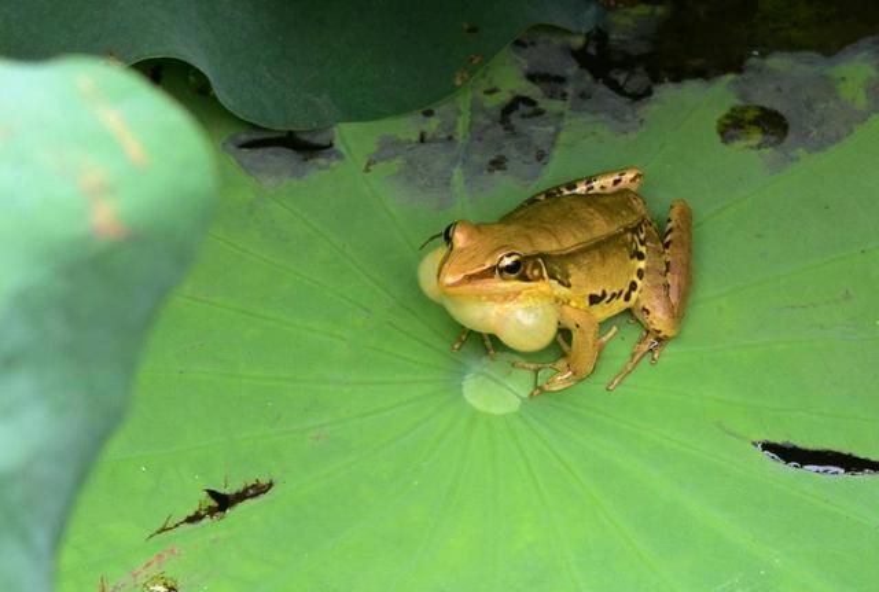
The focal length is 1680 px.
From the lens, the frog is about 0.291 metres away.
